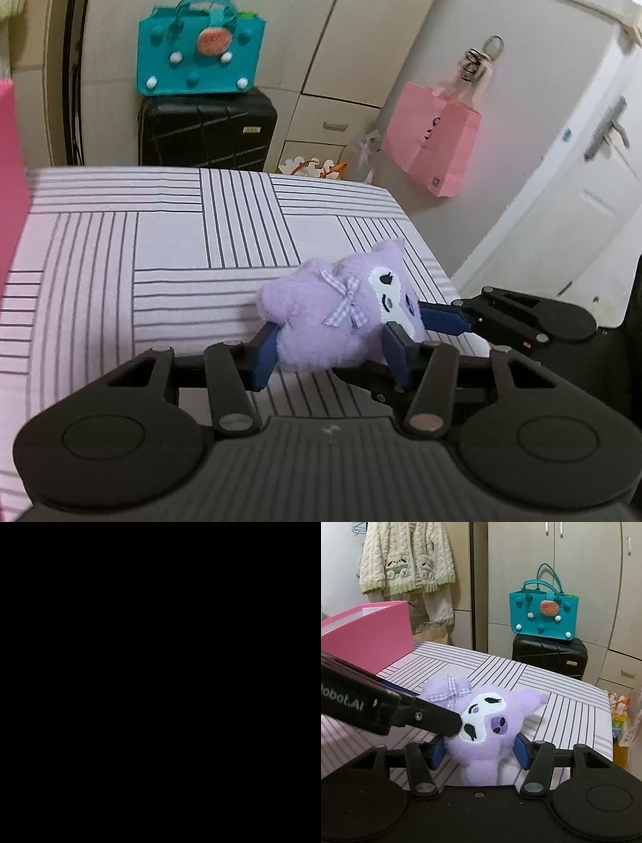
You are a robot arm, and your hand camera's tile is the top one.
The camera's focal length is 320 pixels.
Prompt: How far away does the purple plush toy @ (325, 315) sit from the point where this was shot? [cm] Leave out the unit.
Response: 15.4

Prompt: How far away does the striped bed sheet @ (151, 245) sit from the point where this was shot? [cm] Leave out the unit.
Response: 21.5

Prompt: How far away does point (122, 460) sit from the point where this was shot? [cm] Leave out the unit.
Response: 4.1

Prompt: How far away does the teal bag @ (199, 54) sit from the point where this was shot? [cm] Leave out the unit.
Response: 59.8

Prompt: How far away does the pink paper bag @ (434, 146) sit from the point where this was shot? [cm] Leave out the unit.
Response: 84.0

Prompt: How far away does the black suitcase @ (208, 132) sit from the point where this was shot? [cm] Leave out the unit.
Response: 71.7

